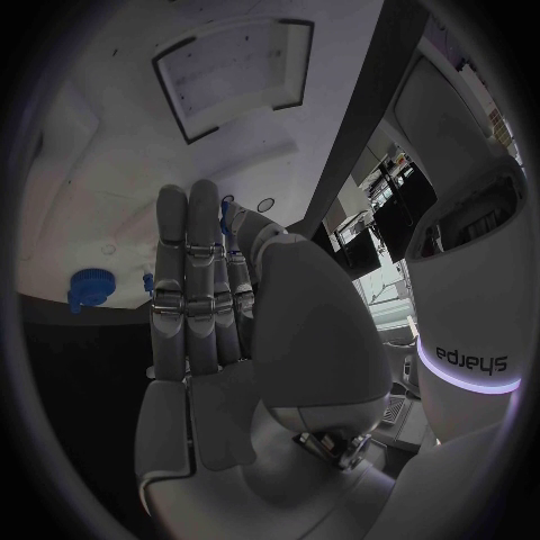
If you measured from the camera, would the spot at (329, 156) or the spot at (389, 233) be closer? The spot at (329, 156) is nearer.
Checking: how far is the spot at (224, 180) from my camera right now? Close to 11.3 centimetres.
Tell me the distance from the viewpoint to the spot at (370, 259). The depth is 123.8 centimetres.
